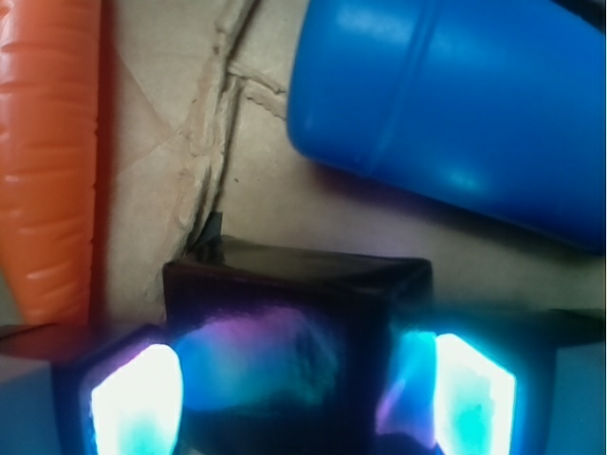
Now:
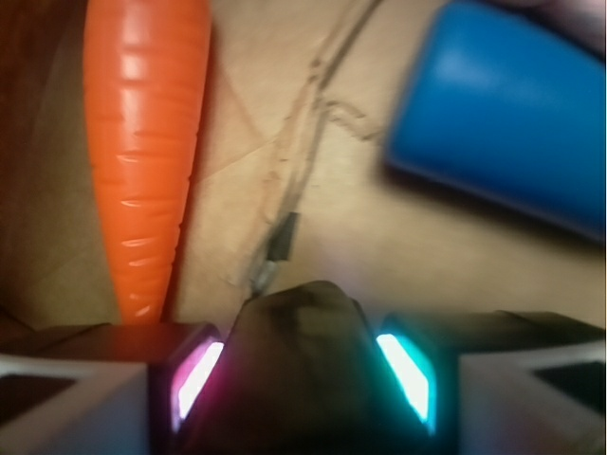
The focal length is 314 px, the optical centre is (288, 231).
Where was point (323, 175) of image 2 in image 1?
[244, 167]
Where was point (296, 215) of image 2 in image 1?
[219, 215]
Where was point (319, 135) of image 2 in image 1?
[233, 118]
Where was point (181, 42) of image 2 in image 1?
[45, 26]
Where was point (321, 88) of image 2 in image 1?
[228, 61]
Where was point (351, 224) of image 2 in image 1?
[280, 221]
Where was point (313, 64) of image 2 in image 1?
[215, 32]
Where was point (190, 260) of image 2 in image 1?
[107, 273]
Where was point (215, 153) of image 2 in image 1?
[117, 149]
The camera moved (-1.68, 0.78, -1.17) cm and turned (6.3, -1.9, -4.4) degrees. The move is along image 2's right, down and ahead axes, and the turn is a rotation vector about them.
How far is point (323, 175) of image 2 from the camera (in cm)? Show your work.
Match in image 1: (244, 167)
Lens distortion: small
Corrected for the turn = (244, 167) rotated by (-6.3, 1.9, 4.4) degrees = (259, 200)
Parallax in x = 259 - 323 = -64 px
Pixels from centre = 259 - 288 = -29 px
Depth = (focal length * move right - pixels from centre * move ahead) / parallax = (314 * (-1.68) - (-29) * (-1.17)) / (-64) = (-527.52 - 33.93) / (-64) = -561.45 / (-64) = 8.8 cm
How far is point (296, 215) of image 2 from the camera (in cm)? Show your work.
Match in image 1: (219, 215)
Lens distortion: small
Corrected for the turn = (219, 215) rotated by (-6.3, 1.9, 4.4) degrees = (230, 245)
Parallax in x = 230 - 296 = -66 px
Pixels from centre = 230 - 288 = -58 px
Depth = (focal length * move right - pixels from centre * move ahead) / parallax = (314 * (-1.68) - (-58) * (-1.17)) / (-66) = (-527.52 - 67.86) / (-66) = -595.38 / (-66) = 9.0 cm
